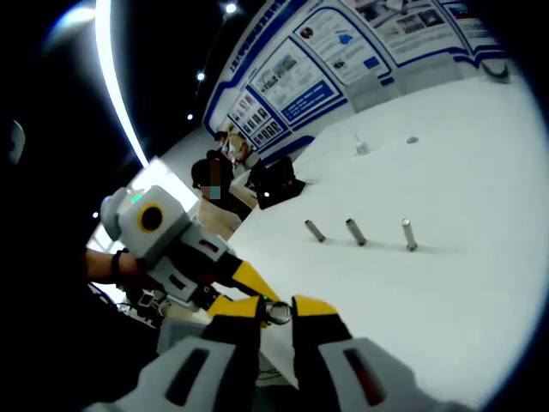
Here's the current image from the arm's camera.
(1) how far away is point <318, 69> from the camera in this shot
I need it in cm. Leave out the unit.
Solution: 165.3
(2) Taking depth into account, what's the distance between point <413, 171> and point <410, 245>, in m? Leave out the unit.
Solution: 0.198
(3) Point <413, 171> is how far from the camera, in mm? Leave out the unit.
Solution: 299
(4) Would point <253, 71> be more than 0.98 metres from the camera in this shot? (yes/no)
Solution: yes
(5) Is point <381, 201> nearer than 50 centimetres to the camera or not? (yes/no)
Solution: yes
